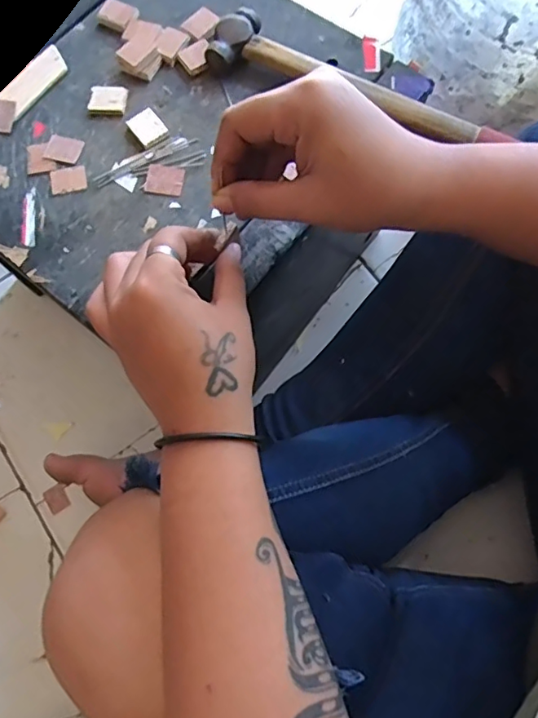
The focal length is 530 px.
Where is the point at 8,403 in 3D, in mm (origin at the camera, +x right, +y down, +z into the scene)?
(-260, 44, 527)

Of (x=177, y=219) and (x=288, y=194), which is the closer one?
(x=288, y=194)

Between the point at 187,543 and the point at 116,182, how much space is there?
237mm

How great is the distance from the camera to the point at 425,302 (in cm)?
38.6

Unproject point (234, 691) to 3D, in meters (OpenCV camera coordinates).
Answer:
(-0.014, 0.136, 0.216)

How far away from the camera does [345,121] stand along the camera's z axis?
236 mm

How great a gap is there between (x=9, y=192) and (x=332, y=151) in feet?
0.760

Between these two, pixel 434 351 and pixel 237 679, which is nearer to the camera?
pixel 237 679

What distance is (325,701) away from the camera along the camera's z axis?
0.750 feet

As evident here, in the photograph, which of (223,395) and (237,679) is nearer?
(237,679)

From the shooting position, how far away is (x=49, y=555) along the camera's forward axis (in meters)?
0.482

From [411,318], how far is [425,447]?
0.319ft

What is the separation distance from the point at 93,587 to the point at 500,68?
46.6 centimetres

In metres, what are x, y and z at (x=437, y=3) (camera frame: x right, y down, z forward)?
(0.134, -0.283, 0.420)

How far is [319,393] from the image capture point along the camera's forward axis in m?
0.431

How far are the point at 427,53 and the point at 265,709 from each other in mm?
491

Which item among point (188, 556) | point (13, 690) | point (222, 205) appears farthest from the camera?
point (13, 690)

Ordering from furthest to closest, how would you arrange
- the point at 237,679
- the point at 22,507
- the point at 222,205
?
the point at 22,507, the point at 222,205, the point at 237,679

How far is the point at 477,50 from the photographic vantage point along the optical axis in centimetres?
41.4

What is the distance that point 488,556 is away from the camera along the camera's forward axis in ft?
1.527

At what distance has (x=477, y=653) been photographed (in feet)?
1.032

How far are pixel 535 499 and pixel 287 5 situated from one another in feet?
1.356

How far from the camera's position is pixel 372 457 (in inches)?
14.72
